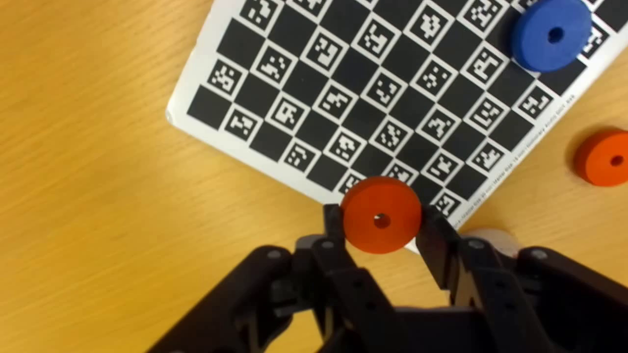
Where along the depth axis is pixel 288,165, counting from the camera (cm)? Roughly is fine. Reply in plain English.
The estimated depth of pixel 288,165 from the camera is 22 cm.
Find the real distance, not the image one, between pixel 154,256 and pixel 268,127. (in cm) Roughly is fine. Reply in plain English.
The estimated distance from pixel 268,127 to pixel 154,256 is 14 cm.
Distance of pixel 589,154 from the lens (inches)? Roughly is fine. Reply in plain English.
Relative to the camera, pixel 589,154 sits at a depth of 9 in.
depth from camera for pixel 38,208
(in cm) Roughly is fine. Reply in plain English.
The distance between the lens and pixel 38,208 is 26 cm.
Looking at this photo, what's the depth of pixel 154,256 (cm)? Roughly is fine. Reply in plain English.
From the viewpoint of this photo, pixel 154,256 is 27 cm away.
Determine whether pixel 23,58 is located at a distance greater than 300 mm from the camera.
no
